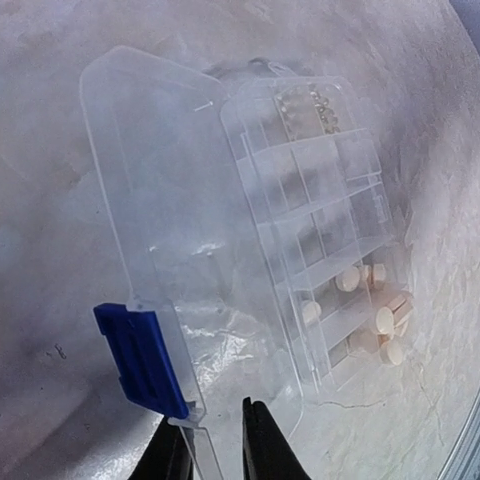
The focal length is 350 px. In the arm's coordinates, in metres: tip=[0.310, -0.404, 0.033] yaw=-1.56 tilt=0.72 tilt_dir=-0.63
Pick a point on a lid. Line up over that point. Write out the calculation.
Lid: at (161, 230)
Spot straight below the gripper: (204, 407)
Gap right in the picture ≈ -0.008 m
Gap up in the picture ≈ 0.056 m
Picture right, in the arm's axes = (cos(yaw), sin(yaw)) = (cos(-1.56), sin(-1.56)) = (0.011, -1.000)
Picture up, in the arm's axes = (-sin(yaw), cos(yaw)) = (1.000, 0.011)
Move = gap right · picture right + gap up · picture up = -0.008 · (0.011, -1.000) + 0.056 · (1.000, 0.011) = (0.056, 0.009) m
Target = tip + move = (0.310, -0.404) + (0.056, 0.009) = (0.366, -0.395) m
Distance to move = √(0.056² + 0.009²) = 0.057 m
Lined up to begin with (within 0.02 m)? 0.057 ≥ 0.02, so no
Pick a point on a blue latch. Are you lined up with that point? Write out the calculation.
Blue latch: at (141, 360)
Spot straight below the gripper: (204, 407)
Gap right in the picture ≈ -0.027 m
Gap up in the picture ≈ 0.023 m
Picture right, in the arm's axes = (cos(yaw), sin(yaw)) = (cos(-1.56), sin(-1.56)) = (0.011, -1.000)
Picture up, in the arm's axes = (-sin(yaw), cos(yaw)) = (1.000, 0.011)
Move = gap right · picture right + gap up · picture up = -0.027 · (0.011, -1.000) + 0.023 · (1.000, 0.011) = (0.023, 0.027) m
Target = tip + move = (0.310, -0.404) + (0.023, 0.027) = (0.333, -0.377) m
Distance to move = √(0.023² + 0.027²) = 0.035 m
Lined up (within 0.02 m)? 0.035 ≥ 0.02, so no
